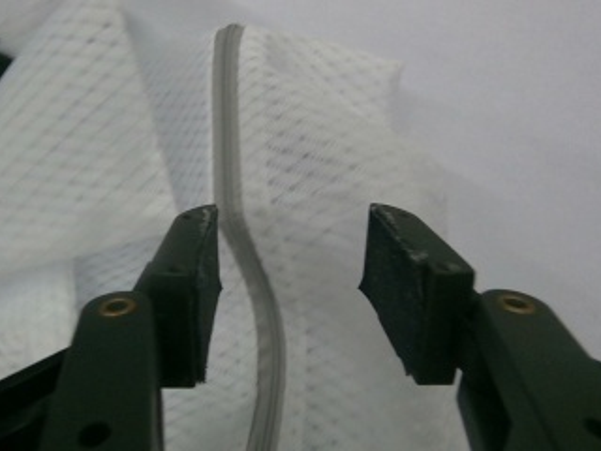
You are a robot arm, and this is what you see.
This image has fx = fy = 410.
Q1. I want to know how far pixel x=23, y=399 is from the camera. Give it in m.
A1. In camera coordinates, pixel x=23, y=399 has a depth of 0.058 m.

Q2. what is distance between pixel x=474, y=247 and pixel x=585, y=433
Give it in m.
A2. In the real scene, pixel x=474, y=247 and pixel x=585, y=433 are separated by 0.132 m, point to point.

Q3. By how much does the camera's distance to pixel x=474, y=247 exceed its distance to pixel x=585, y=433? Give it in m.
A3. The camera's distance to pixel x=474, y=247 is greater than its distance to pixel x=585, y=433 by 0.125 m.

